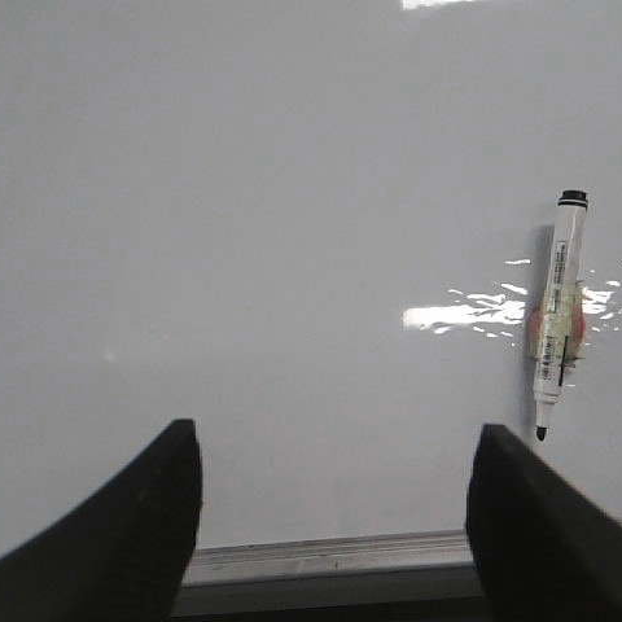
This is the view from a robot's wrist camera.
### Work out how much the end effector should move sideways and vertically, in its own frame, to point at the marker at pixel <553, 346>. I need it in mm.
right: 121 and down: 82

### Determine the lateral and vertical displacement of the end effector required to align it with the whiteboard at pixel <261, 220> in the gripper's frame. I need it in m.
left: 0.042 and down: 0.027

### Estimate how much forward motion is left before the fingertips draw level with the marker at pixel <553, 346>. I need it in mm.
216

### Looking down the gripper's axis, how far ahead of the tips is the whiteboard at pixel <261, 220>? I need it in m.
0.279

